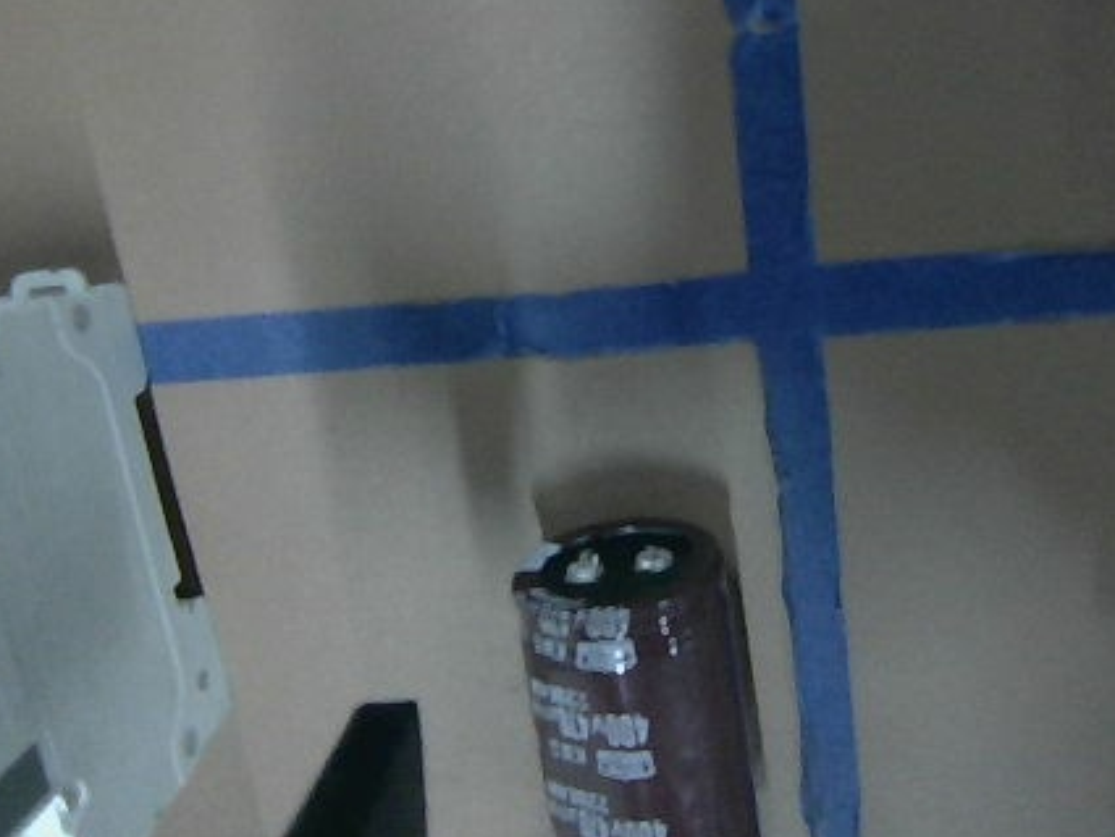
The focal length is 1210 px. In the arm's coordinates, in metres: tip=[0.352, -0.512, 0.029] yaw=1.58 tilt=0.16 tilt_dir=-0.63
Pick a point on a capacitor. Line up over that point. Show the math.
Capacitor: pixel (625, 604)
Where the gripper would land: (787, 614)
Error right in the image ≈ -0.022 m
Error up in the image ≈ 0.014 m
Image right, in the arm's axes = (cos(yaw), sin(yaw)) = (cos(1.58), sin(1.58)) = (-0.009, 1.000)
Image up, in the arm's axes = (-sin(yaw), cos(yaw)) = (-1.000, -0.009)
Move = error right × image right + error up × image up = -0.022 × (-0.009, 1.000) + 0.014 × (-1.000, -0.009) = (-0.014, -0.022) m
Target = tip + move = (0.352, -0.512) + (-0.014, -0.022) = (0.338, -0.534) m
Distance to move = √((-0.014)² + (-0.022)²) = 0.026 m
Lined up already (within 0.02 m)? 0.026 ≥ 0.02, so no
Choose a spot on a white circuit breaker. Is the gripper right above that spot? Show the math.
White circuit breaker: pixel (32, 670)
Where the gripper would land: (787, 614)
Error right in the image ≈ -0.096 m
Error up in the image ≈ 0.010 m, after correcting for the viewing angle (in raw pixels, the point is below the landing spot)
Image right, in the arm's axes = (cos(yaw), sin(yaw)) = (cos(1.58), sin(1.58)) = (-0.009, 1.000)
Image up, in the arm's axes = (-sin(yaw), cos(yaw)) = (-1.000, -0.009)
Move = error right × image right + error up × image up = -0.096 × (-0.009, 1.000) + 0.010 × (-1.000, -0.009) = (-0.009, -0.096) m
Target = tip + move = (0.352, -0.512) + (-0.009, -0.096) = (0.343, -0.608) m
Distance to move = √((-0.009)² + (-0.096)²) = 0.096 m
Lined up (within 0.02 m)? 0.096 ≥ 0.02, so no
